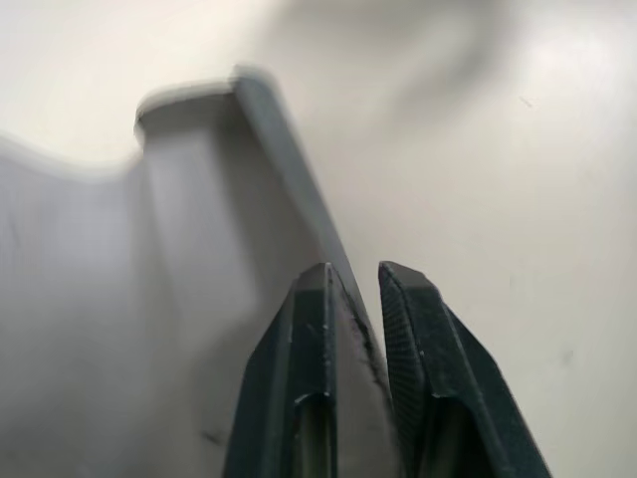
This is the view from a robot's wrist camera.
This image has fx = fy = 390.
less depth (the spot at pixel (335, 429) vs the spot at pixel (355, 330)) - The spot at pixel (335, 429).
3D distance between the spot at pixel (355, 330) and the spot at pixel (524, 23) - 182 mm.
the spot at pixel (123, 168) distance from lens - 160 mm.
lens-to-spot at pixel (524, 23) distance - 190 mm.
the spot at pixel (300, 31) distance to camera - 198 mm.
